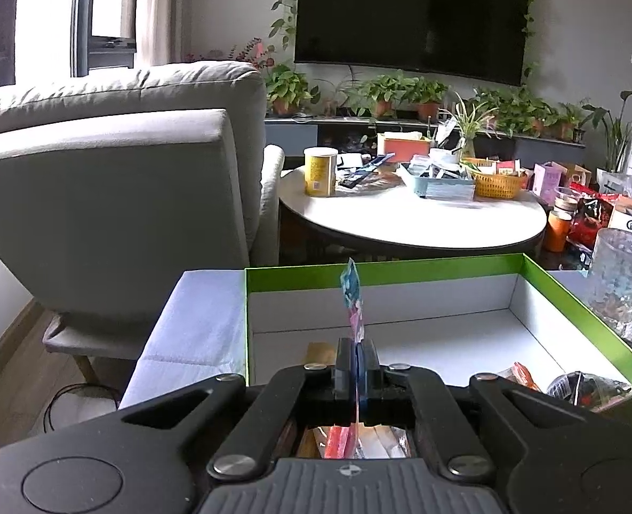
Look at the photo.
Operator: I'd like to know the distance between pixel (159, 57) and the green box located at (580, 306). In feet, please. A rough figure will do. Number only.
Robot: 7
Operator: Depth comparison between pixel (374, 320) and the green box located at (580, 306): which is farther?
Robot: pixel (374, 320)
Operator: Pick the nearer of pixel (159, 57) and pixel (425, 202).
Robot: pixel (425, 202)
